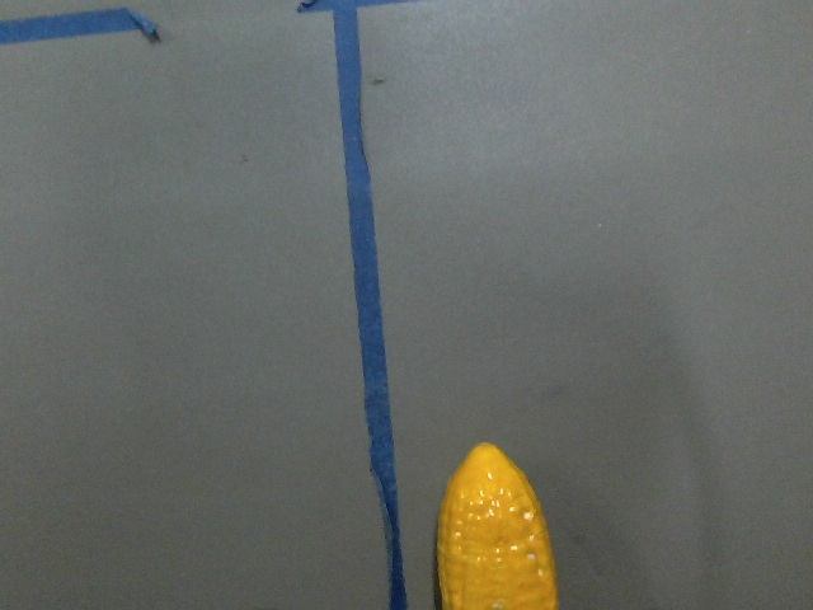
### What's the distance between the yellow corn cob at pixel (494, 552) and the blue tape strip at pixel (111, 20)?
10.2 inches.

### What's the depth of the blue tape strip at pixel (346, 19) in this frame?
9.6 inches.

